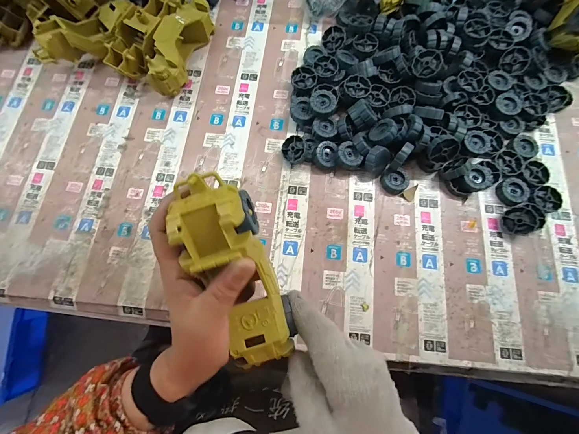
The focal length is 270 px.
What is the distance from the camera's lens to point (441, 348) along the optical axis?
340mm

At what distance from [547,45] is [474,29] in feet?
0.430

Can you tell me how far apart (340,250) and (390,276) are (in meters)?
0.076

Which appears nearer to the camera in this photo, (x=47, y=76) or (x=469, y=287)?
(x=469, y=287)

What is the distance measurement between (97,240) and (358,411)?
385 millimetres

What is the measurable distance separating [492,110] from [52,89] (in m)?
0.716

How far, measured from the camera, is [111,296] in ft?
1.181

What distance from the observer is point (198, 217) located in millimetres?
189

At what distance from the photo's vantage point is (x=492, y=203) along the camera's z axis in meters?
0.392

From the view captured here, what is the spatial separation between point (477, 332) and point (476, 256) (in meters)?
0.099

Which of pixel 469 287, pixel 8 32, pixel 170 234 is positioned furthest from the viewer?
pixel 8 32

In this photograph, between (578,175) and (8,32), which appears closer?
(578,175)

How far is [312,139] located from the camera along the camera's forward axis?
396 millimetres

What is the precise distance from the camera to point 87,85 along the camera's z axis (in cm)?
45.6

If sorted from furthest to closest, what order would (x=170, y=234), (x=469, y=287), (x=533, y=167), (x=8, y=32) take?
(x=8, y=32)
(x=533, y=167)
(x=469, y=287)
(x=170, y=234)

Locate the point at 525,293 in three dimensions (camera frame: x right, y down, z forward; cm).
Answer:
(31.4, 10.2, 35.9)

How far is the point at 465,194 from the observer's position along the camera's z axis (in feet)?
1.276

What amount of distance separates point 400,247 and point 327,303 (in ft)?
0.415

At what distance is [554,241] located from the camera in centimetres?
37.6

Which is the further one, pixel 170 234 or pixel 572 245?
pixel 572 245

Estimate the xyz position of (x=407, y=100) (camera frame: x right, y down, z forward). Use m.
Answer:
(0.180, -0.178, 0.411)

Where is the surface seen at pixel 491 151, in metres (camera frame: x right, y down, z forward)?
(0.304, -0.098, 0.406)

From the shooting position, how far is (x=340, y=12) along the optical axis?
1.484ft
